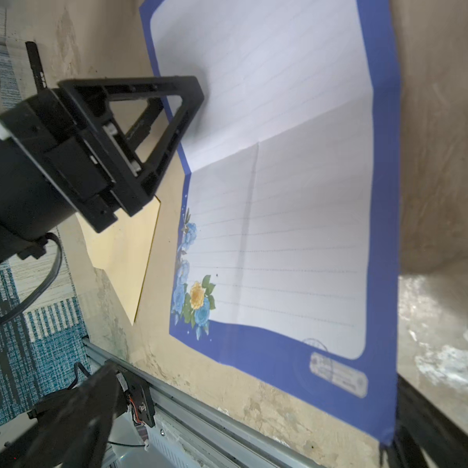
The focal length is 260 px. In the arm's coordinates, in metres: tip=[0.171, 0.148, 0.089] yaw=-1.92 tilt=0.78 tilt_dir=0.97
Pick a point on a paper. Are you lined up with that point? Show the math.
Paper: pixel (288, 267)
Where the gripper would land if it went straight down: (345, 297)
Error right in the image ≈ -0.035 m
Error up in the image ≈ 0.009 m
Image right, in the arm's axes = (cos(yaw), sin(yaw)) = (cos(-1.92), sin(-1.92)) = (-0.342, -0.940)
Image up, in the arm's axes = (-sin(yaw), cos(yaw)) = (0.940, -0.342)
Move = error right * image right + error up * image up = -0.035 * (-0.342, -0.940) + 0.009 * (0.940, -0.342) = (0.020, 0.030) m
Target = tip + move = (0.171, 0.148) + (0.020, 0.030) = (0.191, 0.178) m
Distance to move = sqrt(0.020^2 + 0.030^2) = 0.036 m
Lined up (within 0.02 m)? 0.036 >= 0.02, so no
